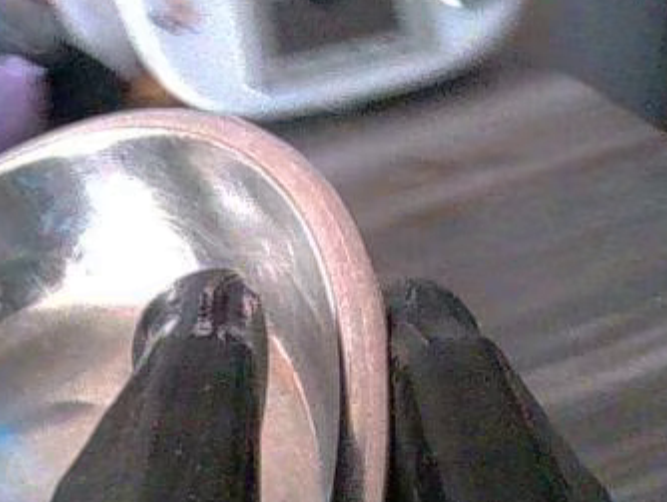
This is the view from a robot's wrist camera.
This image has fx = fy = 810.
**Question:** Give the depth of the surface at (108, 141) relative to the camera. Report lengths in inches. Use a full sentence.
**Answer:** From the viewpoint of this photo, the surface at (108, 141) is 6.0 in away.

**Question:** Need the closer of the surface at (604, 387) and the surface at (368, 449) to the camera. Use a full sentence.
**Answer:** In this photo, of the surface at (604, 387) and the surface at (368, 449), the one closer to the camera is the surface at (368, 449).

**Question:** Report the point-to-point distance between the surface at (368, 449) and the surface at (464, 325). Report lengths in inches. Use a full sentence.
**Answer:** From the surface at (368, 449) to the surface at (464, 325) it is 0.7 in.

